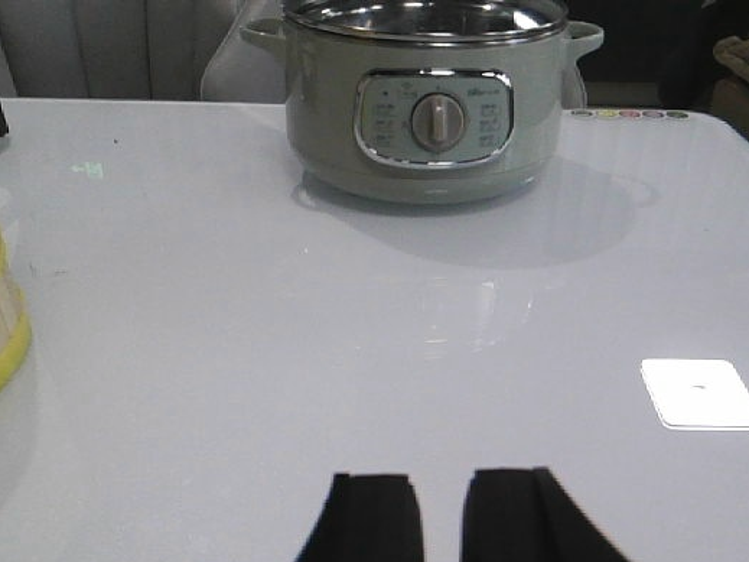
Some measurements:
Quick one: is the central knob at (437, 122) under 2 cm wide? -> no
